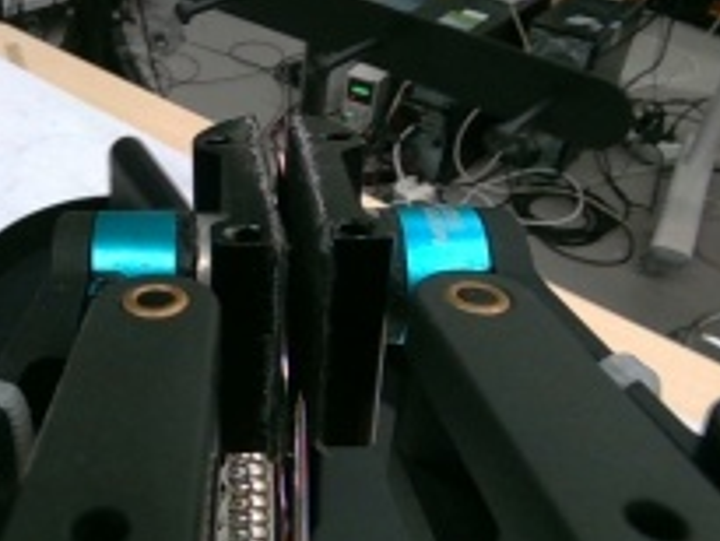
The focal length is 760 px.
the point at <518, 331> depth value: 8 cm.
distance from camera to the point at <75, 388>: 6 cm.
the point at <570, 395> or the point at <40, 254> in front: The point at <570, 395>.
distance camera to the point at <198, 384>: 6 cm.
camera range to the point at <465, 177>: 180 cm.
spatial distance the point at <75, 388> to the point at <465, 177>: 177 cm.
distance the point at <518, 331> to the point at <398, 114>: 172 cm.
